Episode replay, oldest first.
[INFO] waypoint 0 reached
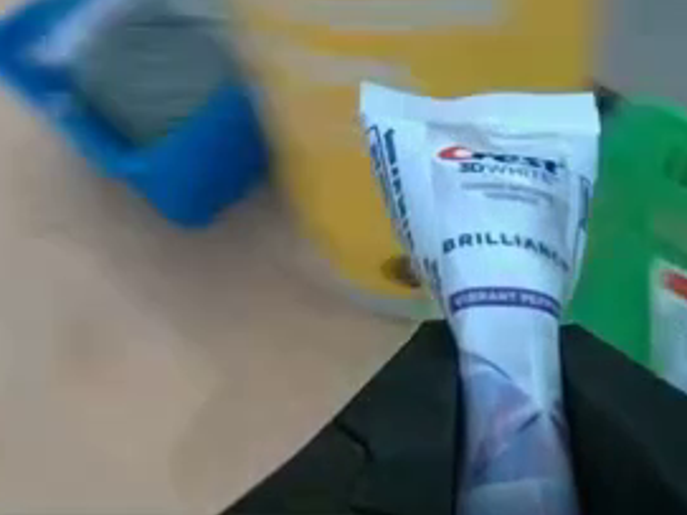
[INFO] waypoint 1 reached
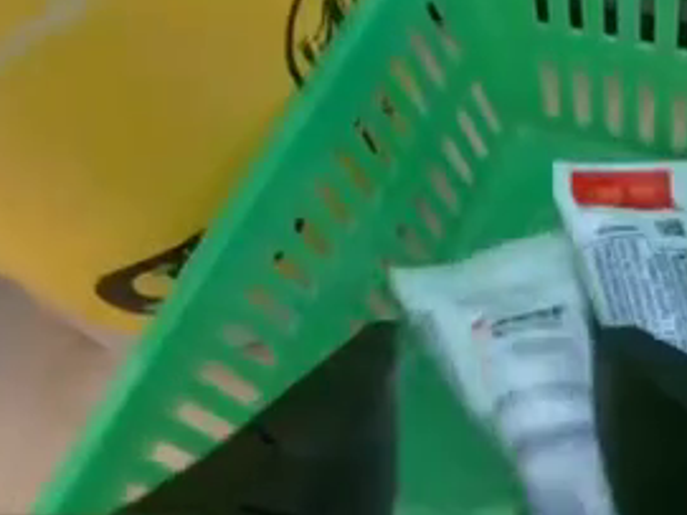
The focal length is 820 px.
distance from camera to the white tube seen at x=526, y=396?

123 millimetres.

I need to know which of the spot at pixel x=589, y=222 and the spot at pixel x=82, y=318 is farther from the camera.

The spot at pixel x=82, y=318.

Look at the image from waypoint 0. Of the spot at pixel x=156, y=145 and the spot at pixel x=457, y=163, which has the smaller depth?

The spot at pixel x=457, y=163.

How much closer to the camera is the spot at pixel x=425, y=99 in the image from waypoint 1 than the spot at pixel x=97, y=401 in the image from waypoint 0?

144 millimetres.

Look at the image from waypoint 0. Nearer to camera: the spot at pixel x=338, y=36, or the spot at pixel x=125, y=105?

The spot at pixel x=338, y=36.

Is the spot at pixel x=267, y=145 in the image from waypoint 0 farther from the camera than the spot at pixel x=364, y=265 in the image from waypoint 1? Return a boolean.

True

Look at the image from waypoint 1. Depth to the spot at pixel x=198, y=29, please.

117 millimetres.

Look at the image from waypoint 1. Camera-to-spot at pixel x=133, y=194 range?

129 millimetres.

